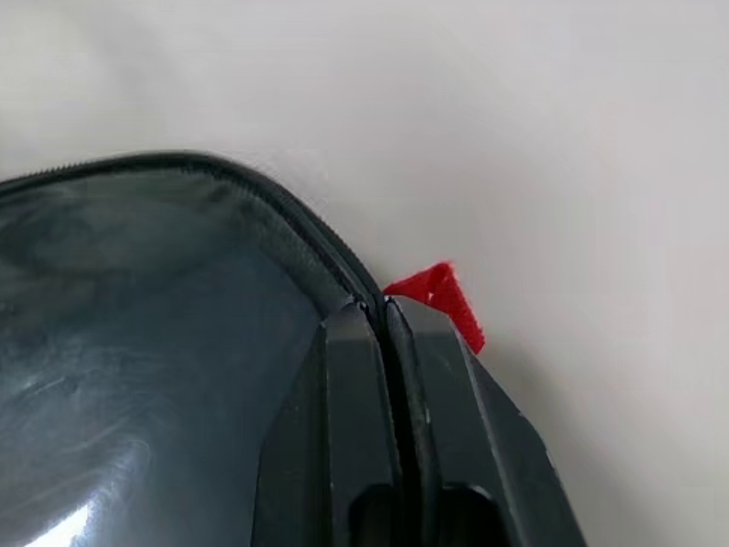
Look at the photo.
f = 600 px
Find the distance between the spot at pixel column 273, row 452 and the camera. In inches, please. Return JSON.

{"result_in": 2.6}

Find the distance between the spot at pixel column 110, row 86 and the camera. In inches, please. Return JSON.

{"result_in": 8.2}

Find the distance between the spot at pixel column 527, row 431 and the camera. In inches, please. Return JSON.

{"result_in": 2.8}

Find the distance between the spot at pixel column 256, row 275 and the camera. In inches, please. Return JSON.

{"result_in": 4.5}

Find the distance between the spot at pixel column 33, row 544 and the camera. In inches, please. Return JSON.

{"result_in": 4.0}

